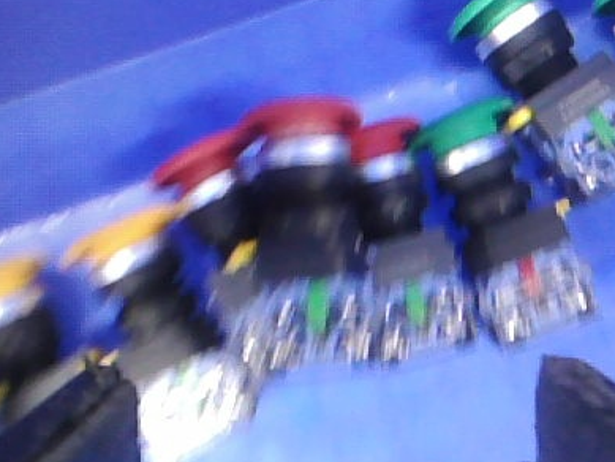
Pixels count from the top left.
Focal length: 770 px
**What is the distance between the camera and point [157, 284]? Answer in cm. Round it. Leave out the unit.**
25

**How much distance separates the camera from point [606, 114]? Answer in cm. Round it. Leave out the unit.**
25

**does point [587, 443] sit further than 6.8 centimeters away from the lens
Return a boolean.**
true

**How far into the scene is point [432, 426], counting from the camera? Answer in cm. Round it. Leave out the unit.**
27

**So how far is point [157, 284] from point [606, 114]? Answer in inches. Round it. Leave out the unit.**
6

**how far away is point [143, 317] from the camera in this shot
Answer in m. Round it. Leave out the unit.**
0.25

